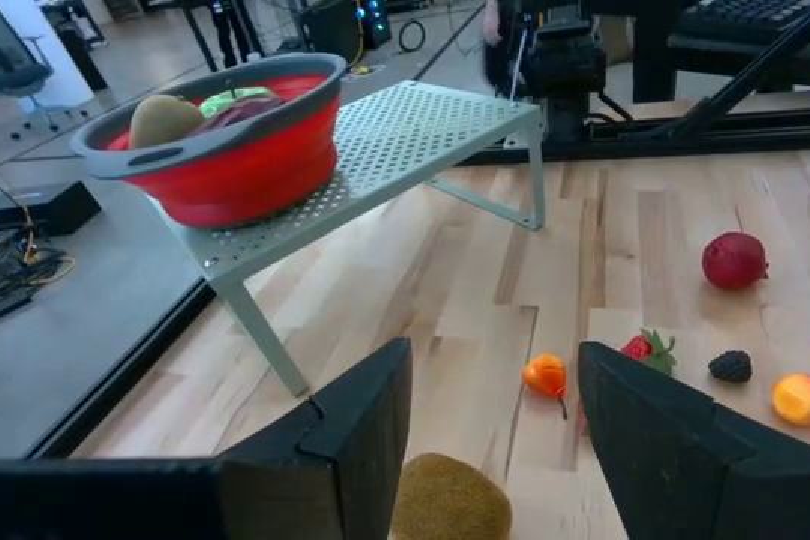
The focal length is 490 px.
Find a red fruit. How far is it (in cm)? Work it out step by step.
Location: (735, 255)
Endpoints: (735, 233), (735, 288)
Apparent size = 288 - 233 = 55 px
True size ~ 4.5 cm
Depth = focal length * true size / apparent size = 490 * 4.5 / 55 = 40.1 cm
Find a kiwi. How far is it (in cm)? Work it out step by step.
Location: (168, 117)
Endpoints: (131, 121), (204, 121)
Apparent size = 204 - 131 = 73 px
True size ~ 5.2 cm
Depth = focal length * true size / apparent size = 490 * 5.2 / 73 = 34.9 cm
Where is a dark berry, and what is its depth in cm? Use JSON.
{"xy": [732, 368], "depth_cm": 33.1}
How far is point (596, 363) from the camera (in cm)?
9.4
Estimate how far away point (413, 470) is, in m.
0.284
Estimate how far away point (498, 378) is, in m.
0.381
